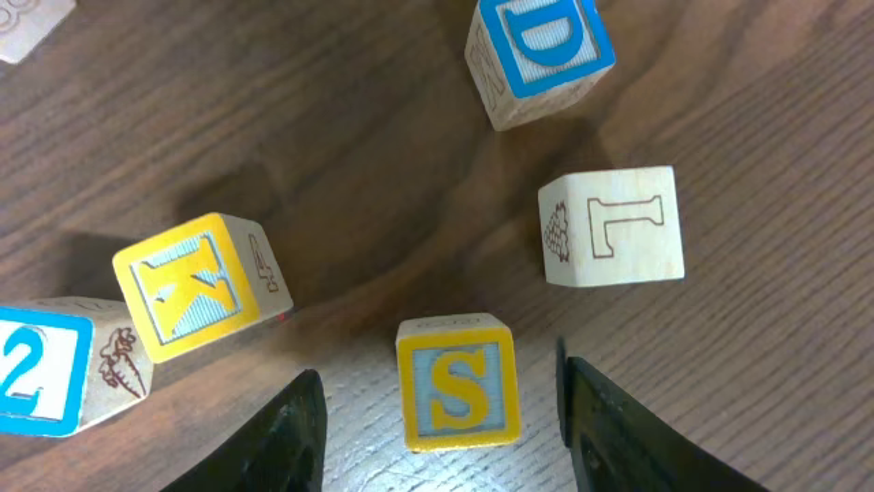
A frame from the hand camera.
If the block seen at (198, 275) and the cube seen at (608, 209) are sorted by x with reverse=True, which ends up last, the block seen at (198, 275) or the cube seen at (608, 209)?
A. the block
B. the cube
Answer: A. the block
To approach the cube seen at (608, 209) from its side facing toward the gripper, should you come in from the left or right, in the camera's view?
A. left
B. right
Answer: A. left
If the block seen at (198, 275) were slid straight up to the top edge of the photo, would it still be in the left half?
A. yes
B. no
Answer: A. yes
